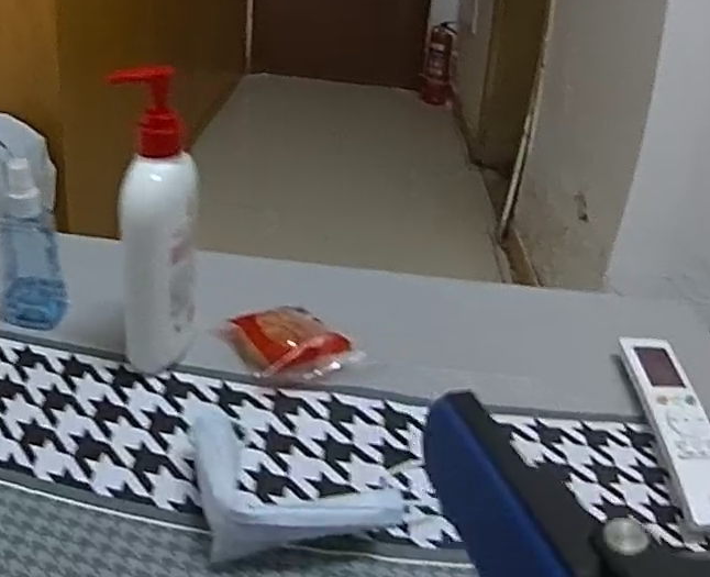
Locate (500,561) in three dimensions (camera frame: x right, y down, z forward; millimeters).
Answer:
(23, 39, 92)

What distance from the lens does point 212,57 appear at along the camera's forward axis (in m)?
2.904

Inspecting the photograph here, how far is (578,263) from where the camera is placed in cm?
162.1

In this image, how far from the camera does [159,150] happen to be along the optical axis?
0.380 metres

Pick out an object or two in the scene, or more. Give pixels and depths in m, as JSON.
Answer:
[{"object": "red packet", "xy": [289, 341], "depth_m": 0.455}, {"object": "folded light-blue cloth", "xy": [246, 526], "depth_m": 0.303}, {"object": "white remote", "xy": [685, 440], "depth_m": 0.419}, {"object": "white pump bottle", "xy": [159, 253], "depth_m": 0.393}, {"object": "blue spray bottle", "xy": [31, 264], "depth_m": 0.435}]

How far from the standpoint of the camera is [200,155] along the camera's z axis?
2716mm

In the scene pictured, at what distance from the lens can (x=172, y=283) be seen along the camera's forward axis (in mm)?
412

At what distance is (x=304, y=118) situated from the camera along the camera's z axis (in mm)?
3240

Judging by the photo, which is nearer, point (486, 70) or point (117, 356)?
point (117, 356)

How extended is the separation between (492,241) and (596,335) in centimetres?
186.0

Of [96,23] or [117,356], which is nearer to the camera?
[117,356]

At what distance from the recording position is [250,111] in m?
3.237

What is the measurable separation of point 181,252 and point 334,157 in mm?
2494

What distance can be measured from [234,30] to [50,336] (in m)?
3.224

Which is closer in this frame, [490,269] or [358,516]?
[358,516]

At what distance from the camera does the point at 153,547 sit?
32.4 centimetres

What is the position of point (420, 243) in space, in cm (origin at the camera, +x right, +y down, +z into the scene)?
(22.6, -14.9, 230.8)

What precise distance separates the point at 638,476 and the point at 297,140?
9.001ft
